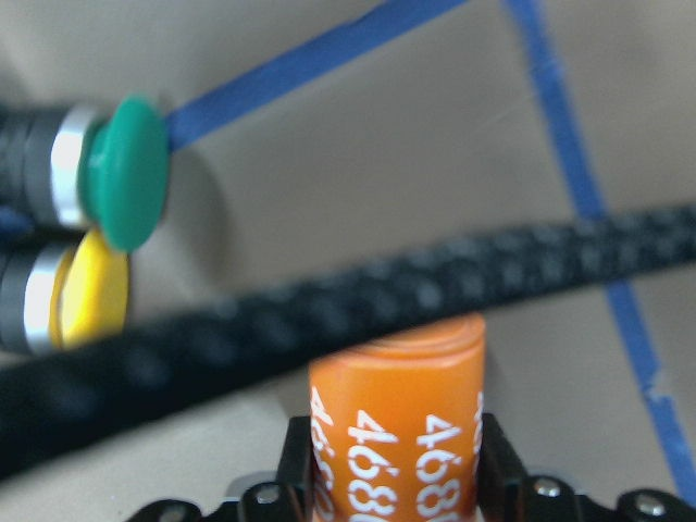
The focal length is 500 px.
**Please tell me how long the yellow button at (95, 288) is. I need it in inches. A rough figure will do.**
1 inch

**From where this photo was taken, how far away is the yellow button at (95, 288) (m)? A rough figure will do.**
0.13 meters

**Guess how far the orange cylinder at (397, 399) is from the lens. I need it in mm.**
115 millimeters

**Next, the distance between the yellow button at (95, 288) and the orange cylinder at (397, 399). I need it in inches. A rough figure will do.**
3 inches

